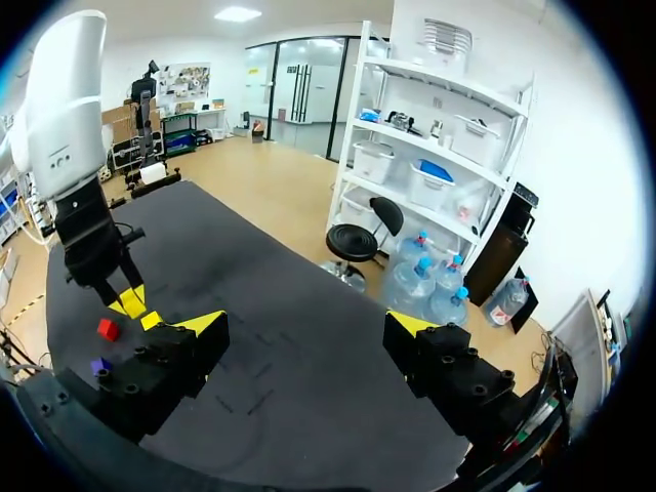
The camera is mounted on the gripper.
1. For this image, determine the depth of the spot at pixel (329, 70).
261.9 centimeters
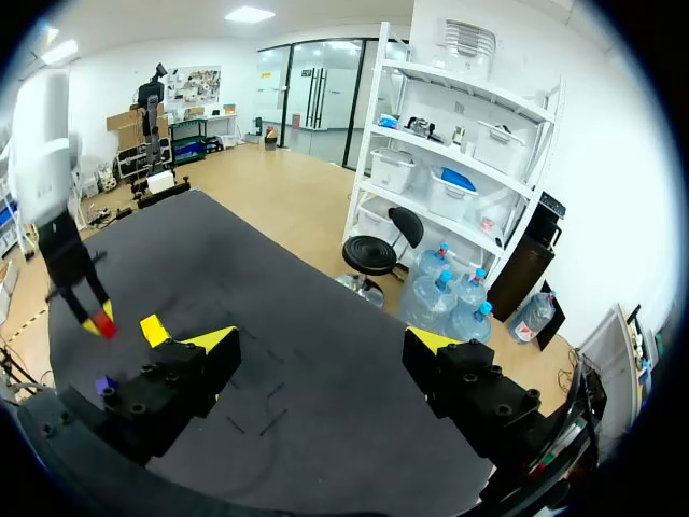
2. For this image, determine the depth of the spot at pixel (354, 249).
124.4 centimeters
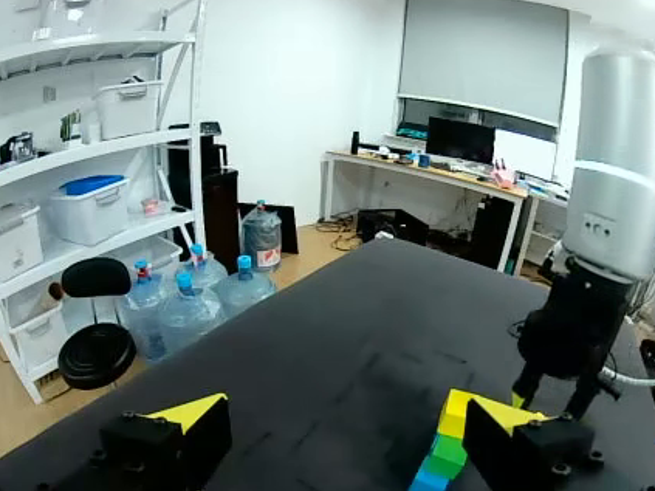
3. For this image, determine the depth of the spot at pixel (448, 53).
254.5 centimeters
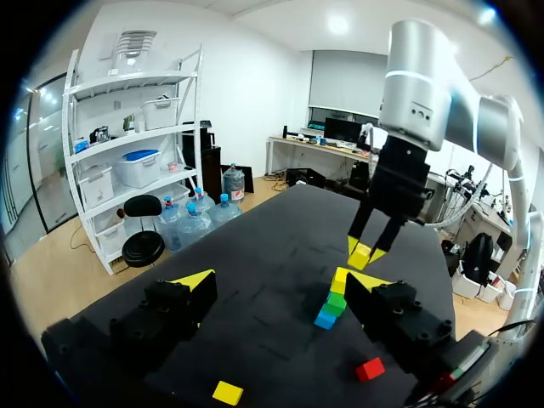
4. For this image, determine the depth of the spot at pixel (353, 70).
212.8 centimeters
